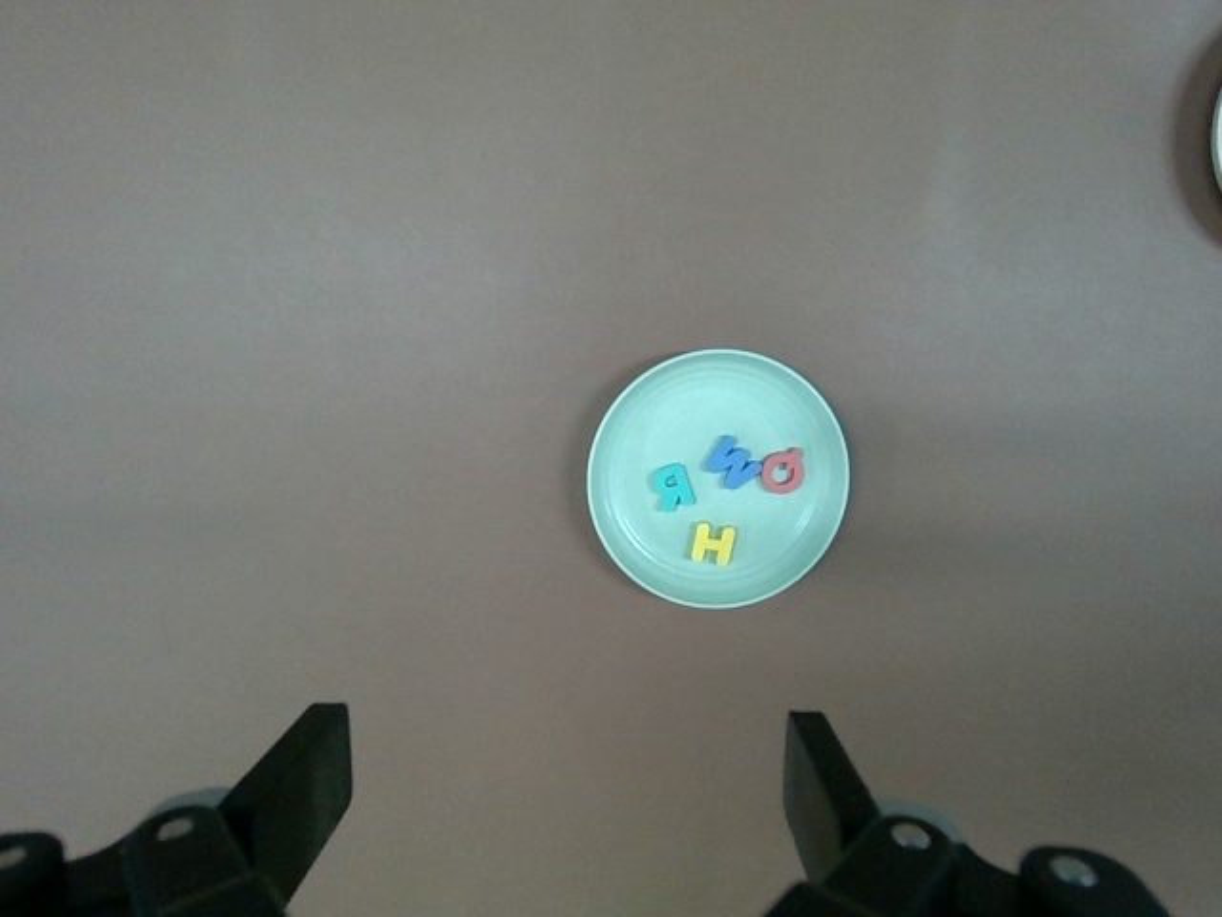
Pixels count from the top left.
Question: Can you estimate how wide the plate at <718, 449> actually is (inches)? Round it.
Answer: 8 in

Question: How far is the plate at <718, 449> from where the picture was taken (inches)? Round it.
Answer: 23 in

